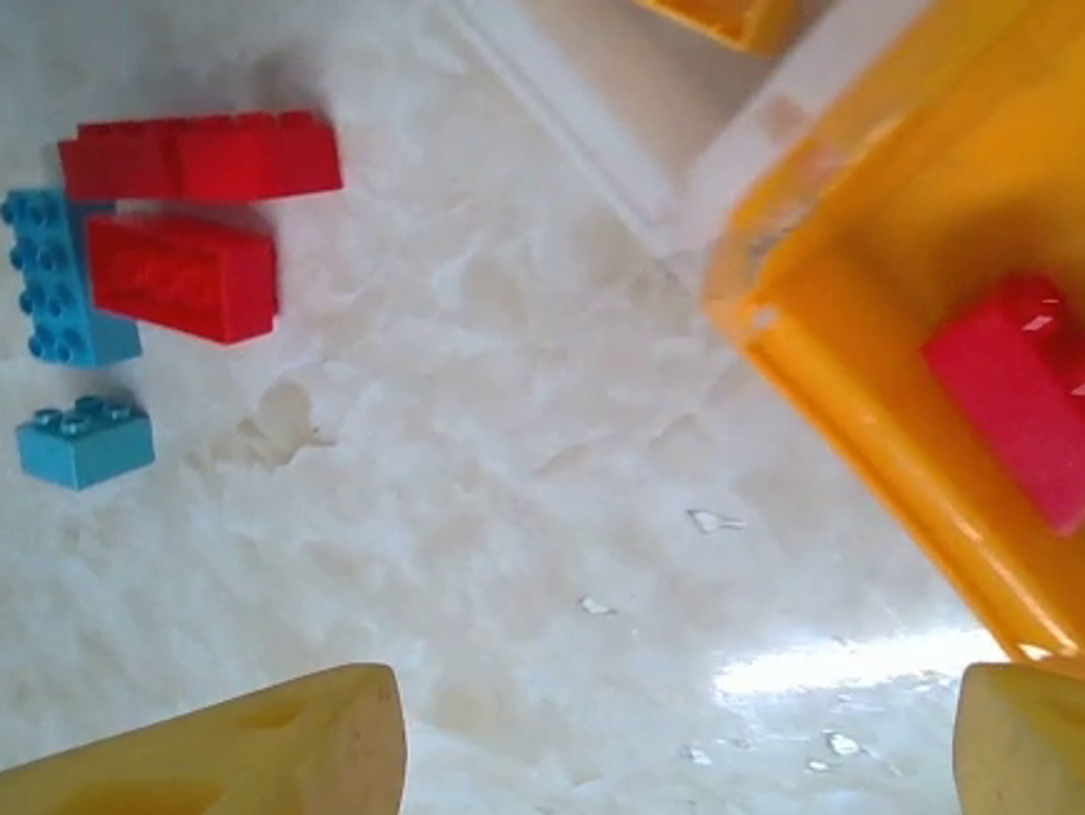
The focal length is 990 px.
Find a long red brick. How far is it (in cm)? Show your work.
Pixel: (198, 156)
Endpoints: (197, 115), (203, 202)
Size in the image = sqrt((203 - 197)**2 + (202 - 115)**2) = 87 px
Real size ~ 2.6 cm
Depth = focal length * real size / size in the image = 990 * 2.6 / 87 = 29.6 cm
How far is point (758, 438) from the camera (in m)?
0.26
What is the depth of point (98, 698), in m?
0.44
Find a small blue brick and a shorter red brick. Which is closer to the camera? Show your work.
Small blue brick: pixel (83, 443), depth ~ 34.9 cm
Shorter red brick: pixel (181, 273), depth ~ 31.1 cm
Compare the depths: 31.1 < 34.9
Closer: shorter red brick
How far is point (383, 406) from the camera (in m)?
0.32
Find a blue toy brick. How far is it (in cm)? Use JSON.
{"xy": [53, 268], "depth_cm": 33.6}
